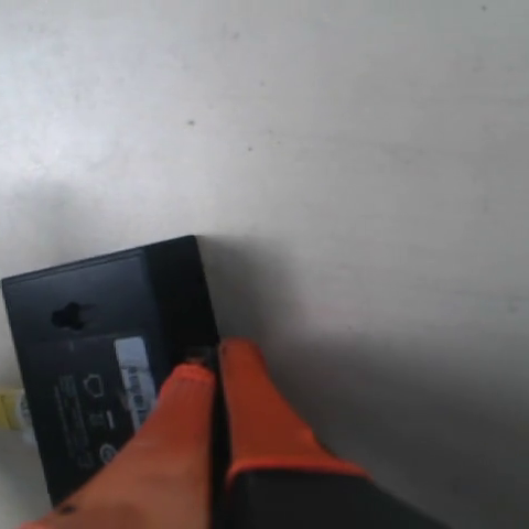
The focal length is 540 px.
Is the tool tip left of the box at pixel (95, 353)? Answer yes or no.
No

